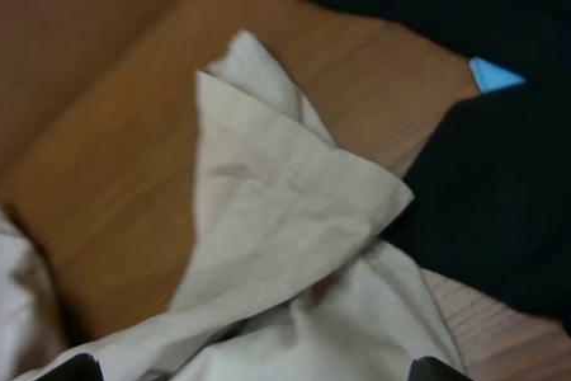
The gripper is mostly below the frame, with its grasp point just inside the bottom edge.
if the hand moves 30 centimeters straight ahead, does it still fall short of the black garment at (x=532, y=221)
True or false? false
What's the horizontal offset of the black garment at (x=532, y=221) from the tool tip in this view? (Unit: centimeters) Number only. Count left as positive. -13.8
